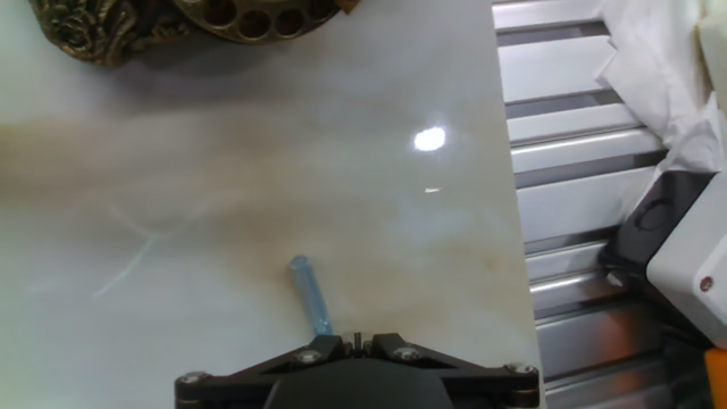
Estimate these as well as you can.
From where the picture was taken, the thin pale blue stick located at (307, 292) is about 10.5 inches away.
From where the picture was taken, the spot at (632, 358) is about 12.3 inches away.
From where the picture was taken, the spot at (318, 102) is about 10.4 inches away.
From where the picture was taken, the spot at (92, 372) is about 9.8 inches away.
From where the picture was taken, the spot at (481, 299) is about 11.4 inches away.
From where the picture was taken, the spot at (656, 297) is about 11.2 inches away.
